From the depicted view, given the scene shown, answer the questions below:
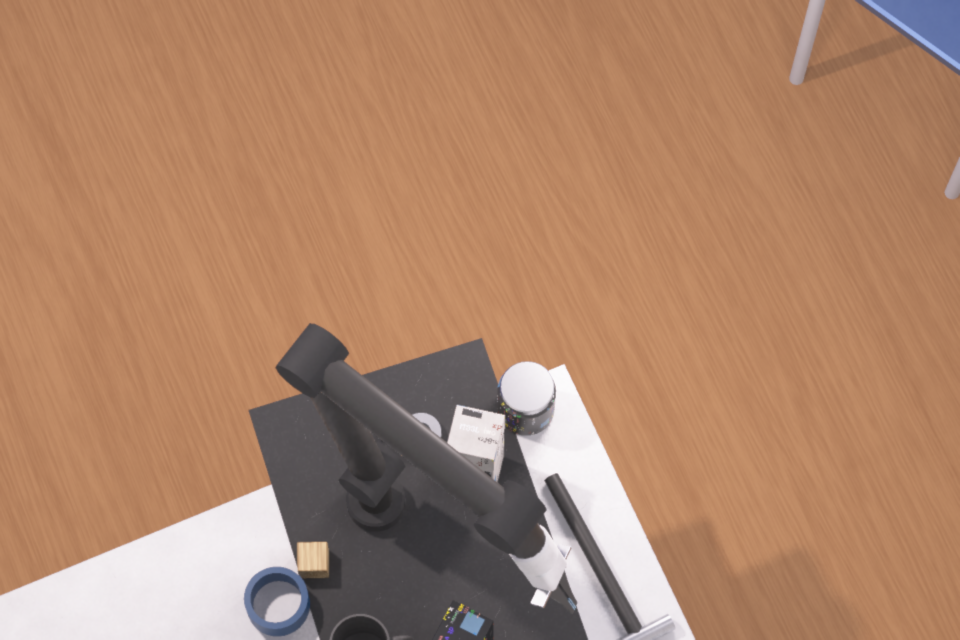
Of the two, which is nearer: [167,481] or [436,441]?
[436,441]

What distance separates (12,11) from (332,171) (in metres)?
0.736

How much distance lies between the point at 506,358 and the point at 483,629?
111.9 cm

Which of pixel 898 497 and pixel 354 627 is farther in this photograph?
pixel 898 497

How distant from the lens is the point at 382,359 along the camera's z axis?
4.471m

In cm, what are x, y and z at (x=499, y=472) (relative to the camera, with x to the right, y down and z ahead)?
(3.0, 23.5, 366.5)

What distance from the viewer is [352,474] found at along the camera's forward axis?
3.471 meters

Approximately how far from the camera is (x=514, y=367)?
361.7cm

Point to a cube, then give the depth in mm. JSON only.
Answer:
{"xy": [313, 560], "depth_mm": 3572}

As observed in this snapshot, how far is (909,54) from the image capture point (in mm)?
4705

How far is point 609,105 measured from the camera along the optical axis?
183.62 inches

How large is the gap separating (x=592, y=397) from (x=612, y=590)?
90.7cm

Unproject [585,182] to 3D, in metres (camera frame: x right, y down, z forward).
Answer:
(0.205, -0.267, 4.604)

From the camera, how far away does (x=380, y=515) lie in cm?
360.7

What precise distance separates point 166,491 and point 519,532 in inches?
53.70

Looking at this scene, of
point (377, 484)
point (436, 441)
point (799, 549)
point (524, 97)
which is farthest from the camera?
point (524, 97)

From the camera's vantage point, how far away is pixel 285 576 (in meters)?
3.573

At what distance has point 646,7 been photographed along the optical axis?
4.743 meters
